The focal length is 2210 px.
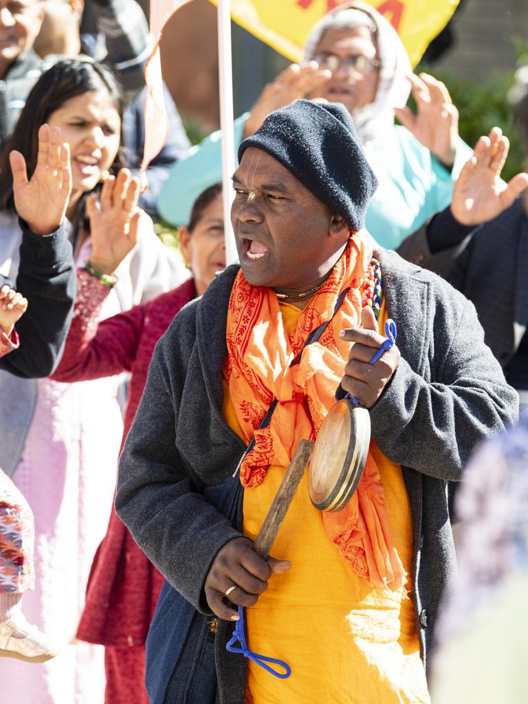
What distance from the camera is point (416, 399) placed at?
444cm

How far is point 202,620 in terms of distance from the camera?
486 cm

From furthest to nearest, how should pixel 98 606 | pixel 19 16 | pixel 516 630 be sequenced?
pixel 19 16 > pixel 98 606 > pixel 516 630

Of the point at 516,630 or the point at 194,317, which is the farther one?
the point at 194,317

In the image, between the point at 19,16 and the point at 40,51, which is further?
the point at 40,51

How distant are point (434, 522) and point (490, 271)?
251 cm

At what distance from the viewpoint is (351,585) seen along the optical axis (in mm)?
4520

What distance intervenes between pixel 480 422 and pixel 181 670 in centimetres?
85

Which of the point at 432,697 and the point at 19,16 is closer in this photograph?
the point at 432,697

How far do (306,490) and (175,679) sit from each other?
54cm

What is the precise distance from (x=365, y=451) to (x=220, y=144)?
163 inches

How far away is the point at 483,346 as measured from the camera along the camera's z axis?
4.98 m

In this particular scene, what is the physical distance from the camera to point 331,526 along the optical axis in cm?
445

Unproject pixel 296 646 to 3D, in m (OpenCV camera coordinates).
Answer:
(0.07, 0.60, 4.51)

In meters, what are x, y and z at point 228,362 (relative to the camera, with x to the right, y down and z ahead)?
(-0.08, 0.02, 4.91)

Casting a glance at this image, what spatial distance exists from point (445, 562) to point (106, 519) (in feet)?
9.67

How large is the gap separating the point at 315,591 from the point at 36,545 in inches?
109

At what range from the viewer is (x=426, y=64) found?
1730cm

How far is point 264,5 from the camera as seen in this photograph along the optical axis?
8977mm

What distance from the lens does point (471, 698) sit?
1952 mm

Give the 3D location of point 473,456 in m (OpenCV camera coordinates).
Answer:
(0.43, 0.22, 4.56)

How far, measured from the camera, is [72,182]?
24.3 feet

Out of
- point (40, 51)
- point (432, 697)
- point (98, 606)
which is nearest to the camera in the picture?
point (432, 697)
